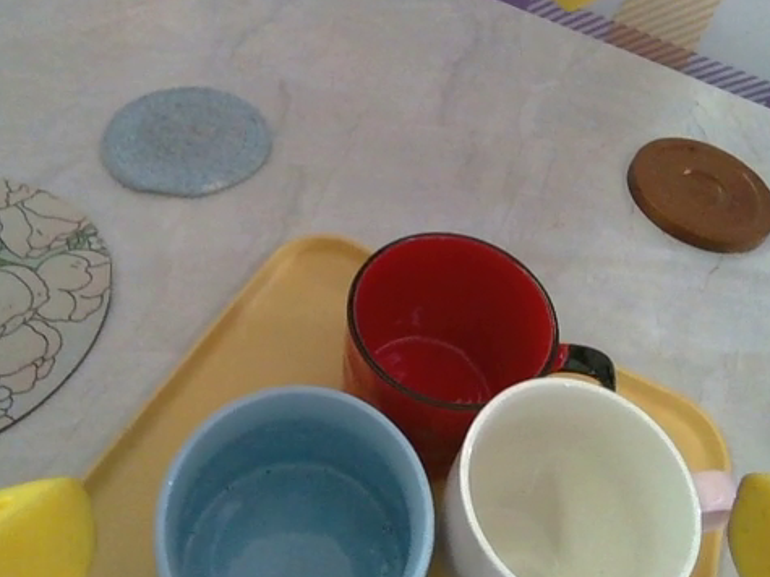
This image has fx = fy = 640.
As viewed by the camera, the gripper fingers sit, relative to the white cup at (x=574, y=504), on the left.
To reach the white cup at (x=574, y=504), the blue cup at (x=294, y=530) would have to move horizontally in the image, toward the right.
